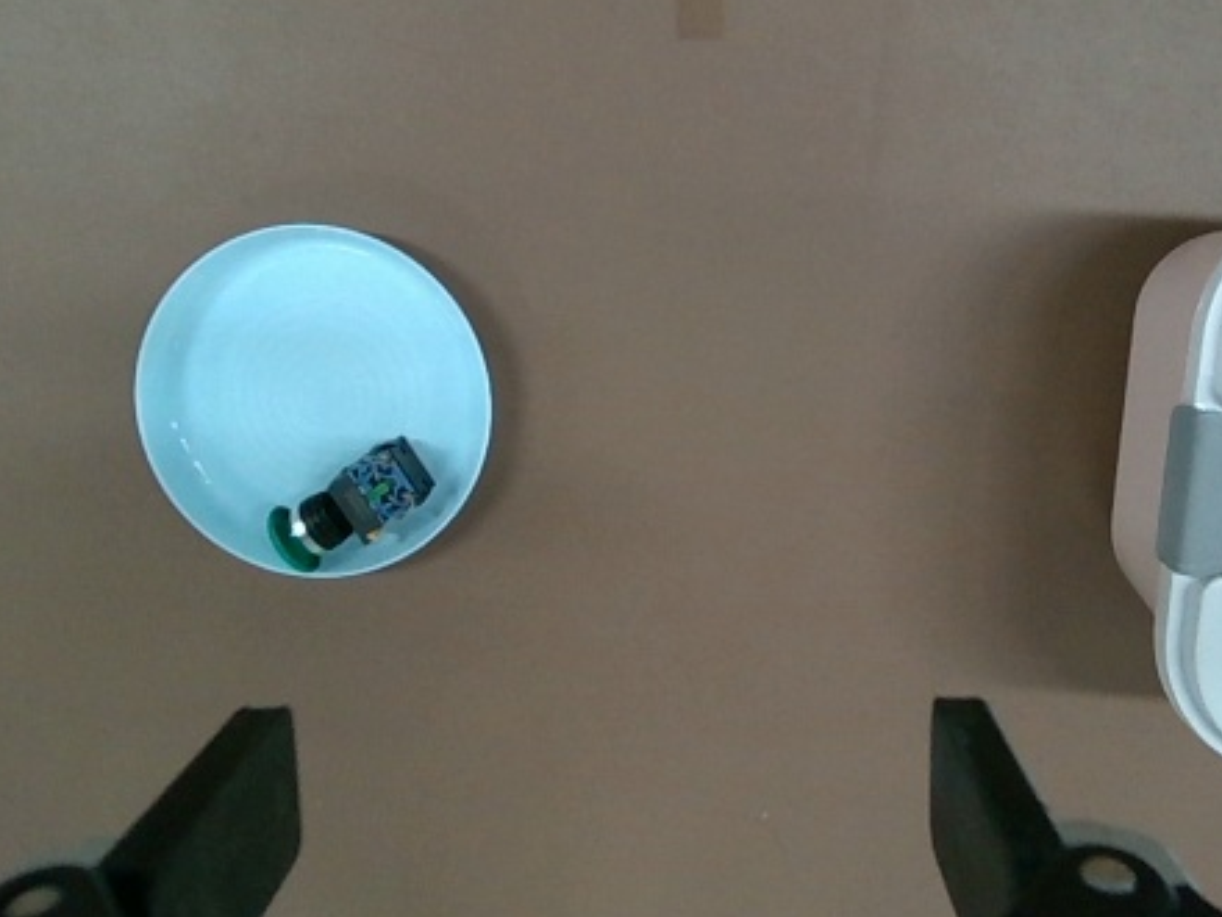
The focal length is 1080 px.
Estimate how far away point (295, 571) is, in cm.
55.2
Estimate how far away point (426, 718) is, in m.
0.590
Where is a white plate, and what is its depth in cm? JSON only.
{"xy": [306, 345], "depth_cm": 56.2}
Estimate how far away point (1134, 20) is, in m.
0.531
